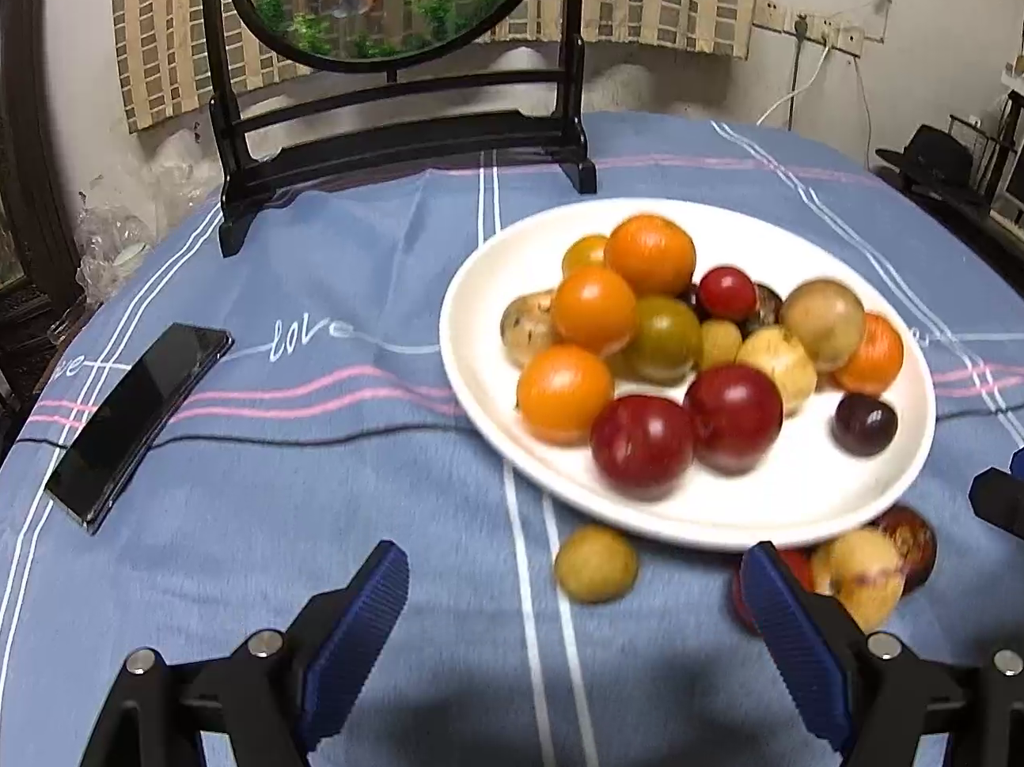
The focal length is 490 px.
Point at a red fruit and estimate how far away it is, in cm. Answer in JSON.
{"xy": [733, 402], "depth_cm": 17.5}
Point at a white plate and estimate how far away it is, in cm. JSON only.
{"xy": [808, 492], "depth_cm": 19.0}
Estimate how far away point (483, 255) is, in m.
0.252
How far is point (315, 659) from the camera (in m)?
0.067
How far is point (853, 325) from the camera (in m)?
0.199
